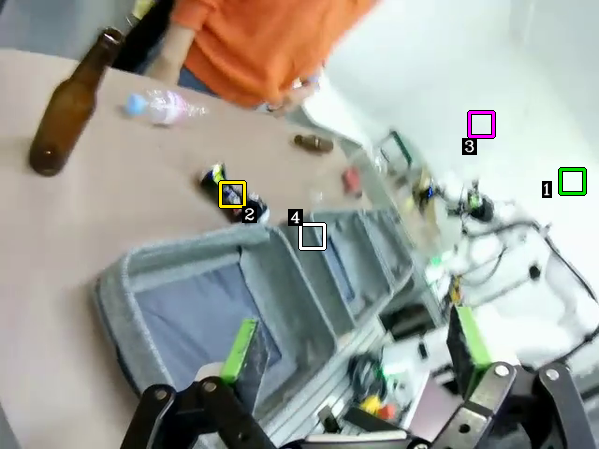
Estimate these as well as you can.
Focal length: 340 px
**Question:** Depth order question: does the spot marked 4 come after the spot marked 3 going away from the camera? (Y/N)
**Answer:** N.

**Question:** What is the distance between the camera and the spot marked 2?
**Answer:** Approximately 1.8 ft.

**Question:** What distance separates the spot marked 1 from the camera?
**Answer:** Approximately 8.9 ft.

